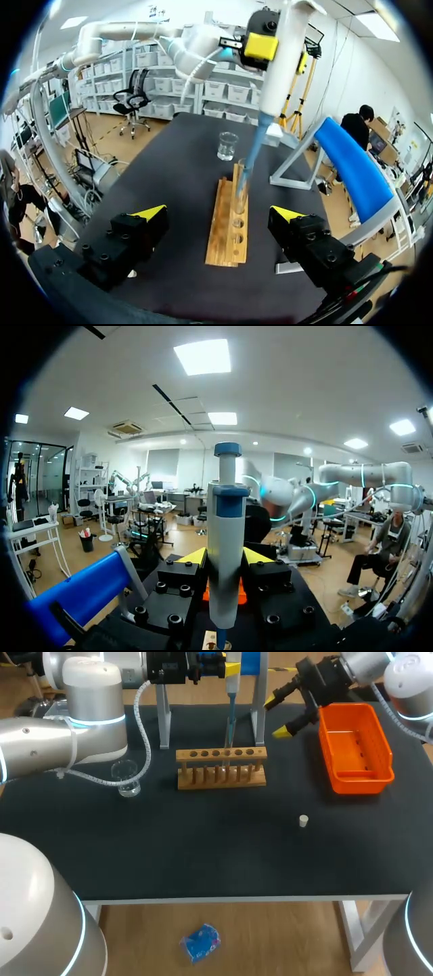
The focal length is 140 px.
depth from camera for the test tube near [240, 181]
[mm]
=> about 208 mm
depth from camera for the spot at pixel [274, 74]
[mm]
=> about 103 mm
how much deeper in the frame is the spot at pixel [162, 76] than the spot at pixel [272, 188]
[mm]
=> about 1443 mm
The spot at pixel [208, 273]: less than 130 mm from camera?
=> no
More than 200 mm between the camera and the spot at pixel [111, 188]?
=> yes
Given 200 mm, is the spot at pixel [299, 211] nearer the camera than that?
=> no
